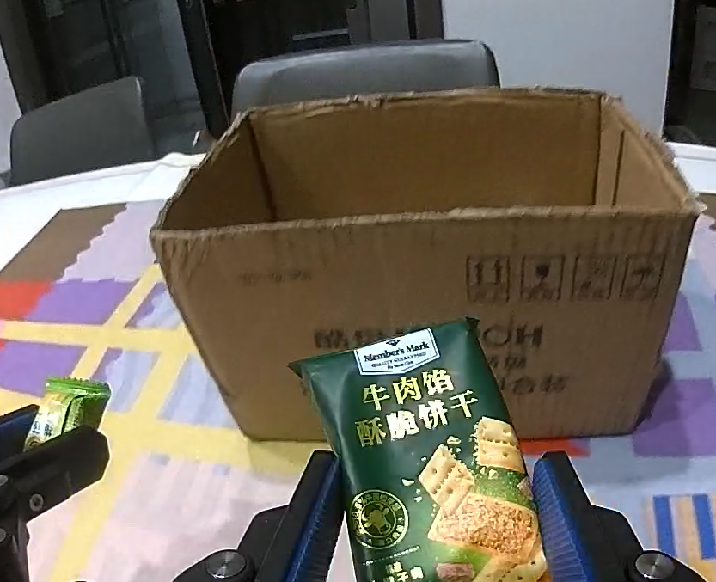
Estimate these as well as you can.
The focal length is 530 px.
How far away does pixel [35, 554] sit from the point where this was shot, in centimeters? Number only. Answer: 26.6
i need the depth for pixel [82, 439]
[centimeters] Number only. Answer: 14.5
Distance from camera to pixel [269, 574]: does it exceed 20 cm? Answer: No
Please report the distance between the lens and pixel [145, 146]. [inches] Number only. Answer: 33.9
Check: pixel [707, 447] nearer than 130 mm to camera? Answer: No
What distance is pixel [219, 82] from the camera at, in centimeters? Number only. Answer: 157.8
